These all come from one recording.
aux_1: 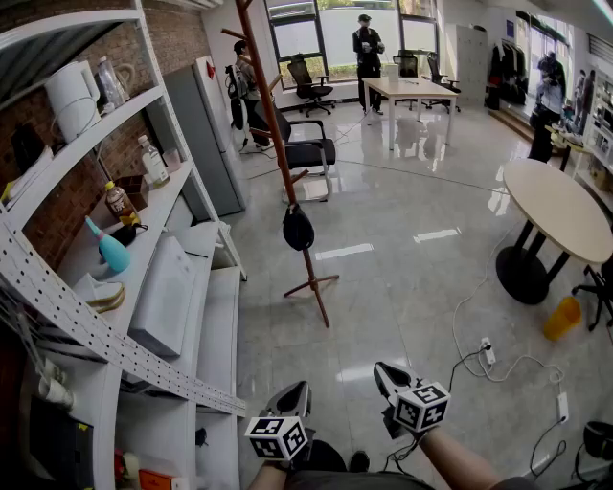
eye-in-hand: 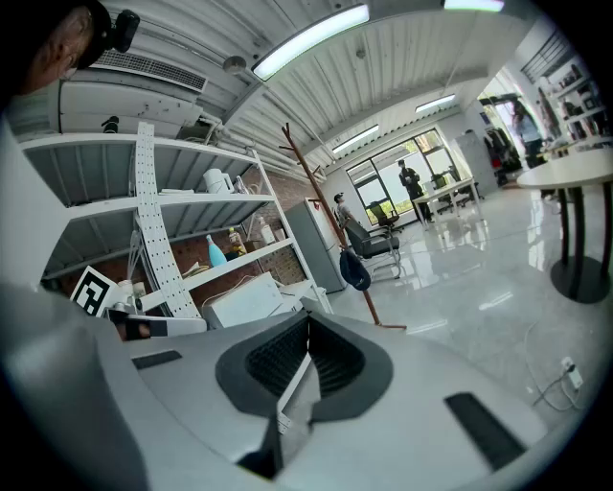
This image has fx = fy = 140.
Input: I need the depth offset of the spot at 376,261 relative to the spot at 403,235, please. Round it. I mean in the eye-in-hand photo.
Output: -0.7 metres
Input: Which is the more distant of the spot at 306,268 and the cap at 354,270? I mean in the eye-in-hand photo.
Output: the spot at 306,268
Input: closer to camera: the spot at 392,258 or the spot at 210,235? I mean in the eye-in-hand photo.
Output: the spot at 210,235
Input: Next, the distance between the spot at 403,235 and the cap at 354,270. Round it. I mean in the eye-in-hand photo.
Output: 3.3 metres
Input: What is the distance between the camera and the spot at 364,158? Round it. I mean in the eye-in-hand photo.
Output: 4.1 metres
